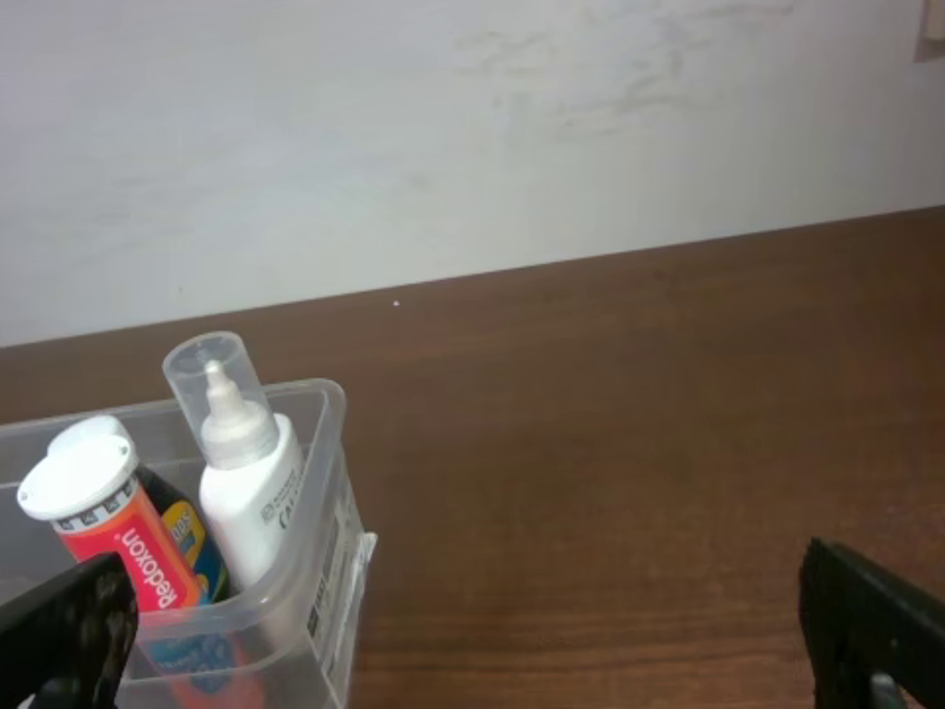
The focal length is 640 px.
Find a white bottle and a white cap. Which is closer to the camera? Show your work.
White bottle: pixel (252, 475), depth ≈ 24.2 cm
White cap: pixel (81, 471), depth ≈ 19.8 cm
Depths: 19.8 < 24.2
Closer: white cap
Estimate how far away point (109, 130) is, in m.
0.581
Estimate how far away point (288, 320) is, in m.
0.620
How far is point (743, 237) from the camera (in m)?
0.587
